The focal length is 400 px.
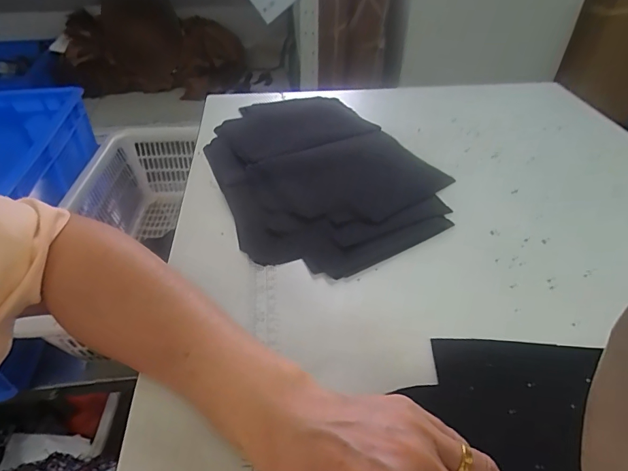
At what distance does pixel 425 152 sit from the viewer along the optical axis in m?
0.51

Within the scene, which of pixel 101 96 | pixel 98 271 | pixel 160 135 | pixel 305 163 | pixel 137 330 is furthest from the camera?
pixel 101 96

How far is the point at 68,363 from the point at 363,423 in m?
0.46

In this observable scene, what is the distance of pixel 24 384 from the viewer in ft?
1.59

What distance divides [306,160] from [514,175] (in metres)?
0.22

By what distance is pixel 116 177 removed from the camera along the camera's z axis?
30.23 inches

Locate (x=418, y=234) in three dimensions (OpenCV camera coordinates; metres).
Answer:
(0.091, -0.001, 0.353)

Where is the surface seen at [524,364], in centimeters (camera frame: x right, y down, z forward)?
(13.6, 8.3, 26.0)

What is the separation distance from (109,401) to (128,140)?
0.53 metres

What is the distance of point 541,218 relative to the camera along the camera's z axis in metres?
0.37

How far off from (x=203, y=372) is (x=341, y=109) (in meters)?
0.44

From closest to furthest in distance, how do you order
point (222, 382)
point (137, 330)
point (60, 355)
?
point (222, 382) → point (137, 330) → point (60, 355)

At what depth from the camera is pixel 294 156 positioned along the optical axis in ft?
1.45

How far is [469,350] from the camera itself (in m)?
0.27

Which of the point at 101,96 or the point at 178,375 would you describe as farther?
the point at 101,96

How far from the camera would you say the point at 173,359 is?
0.22 metres

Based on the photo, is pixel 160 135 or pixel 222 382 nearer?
pixel 222 382

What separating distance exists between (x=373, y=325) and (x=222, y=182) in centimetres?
22.0

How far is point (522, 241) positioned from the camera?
13.64 inches

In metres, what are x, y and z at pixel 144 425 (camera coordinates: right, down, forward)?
(-0.096, 0.107, 0.227)

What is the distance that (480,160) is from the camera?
1.479ft

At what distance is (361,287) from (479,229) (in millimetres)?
126
